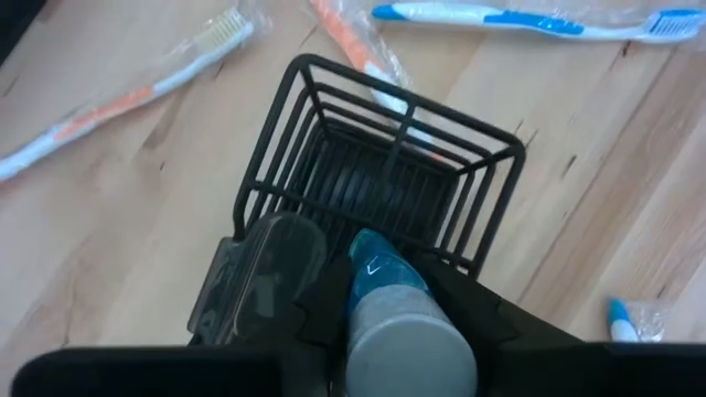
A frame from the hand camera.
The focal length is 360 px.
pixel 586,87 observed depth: 20.4 centimetres
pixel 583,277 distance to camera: 20.1 centimetres
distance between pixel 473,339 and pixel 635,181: 19.9 centimetres
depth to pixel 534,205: 20.2 centimetres
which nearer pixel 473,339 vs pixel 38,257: pixel 473,339
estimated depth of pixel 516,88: 20.4 centimetres
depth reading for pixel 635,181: 20.3 centimetres
